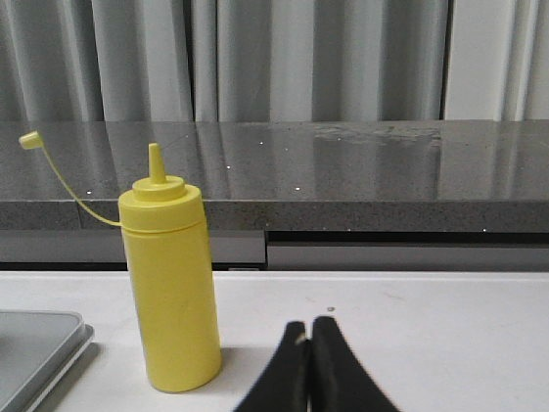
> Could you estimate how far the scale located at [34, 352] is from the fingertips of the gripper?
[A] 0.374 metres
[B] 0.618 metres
A
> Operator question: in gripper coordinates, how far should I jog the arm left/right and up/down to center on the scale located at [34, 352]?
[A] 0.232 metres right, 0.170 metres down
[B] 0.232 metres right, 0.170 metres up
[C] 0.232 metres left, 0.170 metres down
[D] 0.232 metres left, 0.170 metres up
C
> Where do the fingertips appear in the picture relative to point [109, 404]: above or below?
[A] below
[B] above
B
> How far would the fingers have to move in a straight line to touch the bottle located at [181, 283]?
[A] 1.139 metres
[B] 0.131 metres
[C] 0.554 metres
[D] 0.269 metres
D
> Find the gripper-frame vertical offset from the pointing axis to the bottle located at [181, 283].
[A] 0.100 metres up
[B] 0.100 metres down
B
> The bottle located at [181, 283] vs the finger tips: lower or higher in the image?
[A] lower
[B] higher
B
